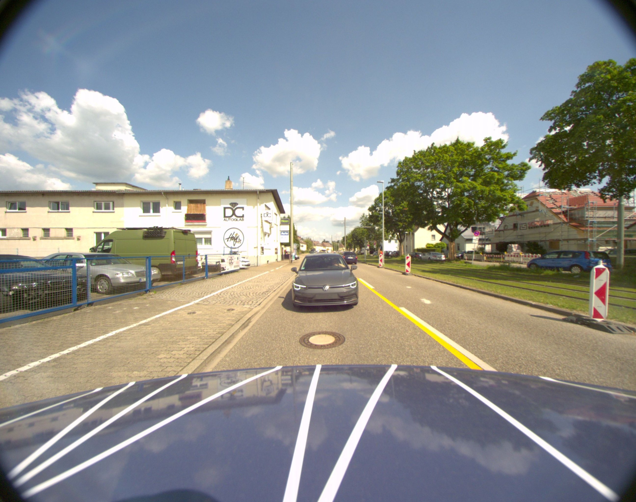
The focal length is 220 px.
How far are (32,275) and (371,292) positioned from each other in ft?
29.3

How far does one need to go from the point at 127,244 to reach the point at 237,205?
11929mm

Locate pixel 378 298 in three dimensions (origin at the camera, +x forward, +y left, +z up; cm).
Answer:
(761, -204, -153)

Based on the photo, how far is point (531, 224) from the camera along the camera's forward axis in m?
30.0

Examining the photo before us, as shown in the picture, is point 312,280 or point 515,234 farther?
point 515,234

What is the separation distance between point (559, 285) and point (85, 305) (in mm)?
18196

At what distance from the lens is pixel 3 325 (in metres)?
4.79

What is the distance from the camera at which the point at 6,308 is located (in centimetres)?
513

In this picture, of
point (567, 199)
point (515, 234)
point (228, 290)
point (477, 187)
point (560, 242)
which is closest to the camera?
point (228, 290)

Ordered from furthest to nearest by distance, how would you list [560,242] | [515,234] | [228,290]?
1. [515,234]
2. [560,242]
3. [228,290]

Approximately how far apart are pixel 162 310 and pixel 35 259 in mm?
27794

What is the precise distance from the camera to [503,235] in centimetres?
3570

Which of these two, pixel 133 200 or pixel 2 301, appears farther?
pixel 133 200

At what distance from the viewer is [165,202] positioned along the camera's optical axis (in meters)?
21.5

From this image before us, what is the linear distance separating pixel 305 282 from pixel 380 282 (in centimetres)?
625

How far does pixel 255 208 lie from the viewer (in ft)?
70.4

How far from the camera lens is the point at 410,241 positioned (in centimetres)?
6675

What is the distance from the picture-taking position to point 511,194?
21.5 m

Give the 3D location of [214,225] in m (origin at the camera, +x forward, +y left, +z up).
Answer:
(21.51, 10.06, 2.69)

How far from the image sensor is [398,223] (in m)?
40.2

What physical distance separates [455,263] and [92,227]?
118 ft

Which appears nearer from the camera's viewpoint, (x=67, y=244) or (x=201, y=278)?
(x=201, y=278)

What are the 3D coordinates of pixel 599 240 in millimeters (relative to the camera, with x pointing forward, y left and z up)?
(23913, -29981, 1421)
